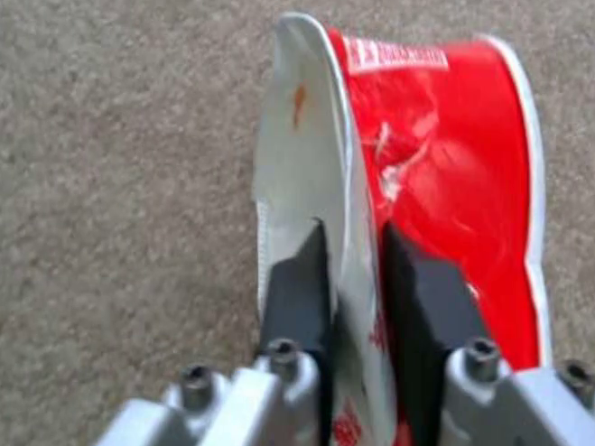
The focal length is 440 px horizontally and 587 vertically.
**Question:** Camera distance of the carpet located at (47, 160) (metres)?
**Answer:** Depth: 0.179 m.

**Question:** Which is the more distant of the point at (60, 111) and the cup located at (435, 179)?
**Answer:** The farther one is the point at (60, 111).

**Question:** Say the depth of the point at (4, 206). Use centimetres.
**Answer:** Depth: 16.8 cm.

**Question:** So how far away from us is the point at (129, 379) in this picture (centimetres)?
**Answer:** Maybe 14.3 cm.

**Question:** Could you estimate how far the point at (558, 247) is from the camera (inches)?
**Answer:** 7.3 in from the camera.

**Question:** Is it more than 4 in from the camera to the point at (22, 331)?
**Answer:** Yes

